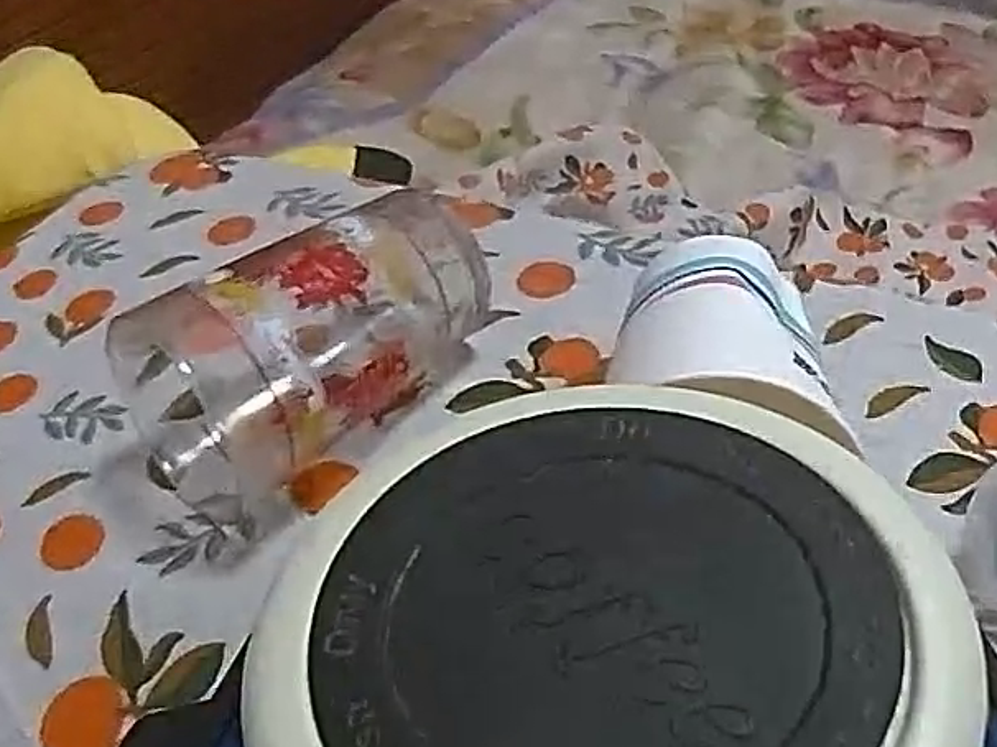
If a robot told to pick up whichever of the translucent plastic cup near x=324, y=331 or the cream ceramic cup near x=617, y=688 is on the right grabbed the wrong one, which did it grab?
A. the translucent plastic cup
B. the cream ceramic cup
A.
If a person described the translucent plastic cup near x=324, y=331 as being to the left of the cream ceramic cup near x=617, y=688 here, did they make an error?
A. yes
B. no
B.
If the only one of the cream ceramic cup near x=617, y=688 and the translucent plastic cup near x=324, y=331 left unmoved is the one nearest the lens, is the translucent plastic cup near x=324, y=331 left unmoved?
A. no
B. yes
A.
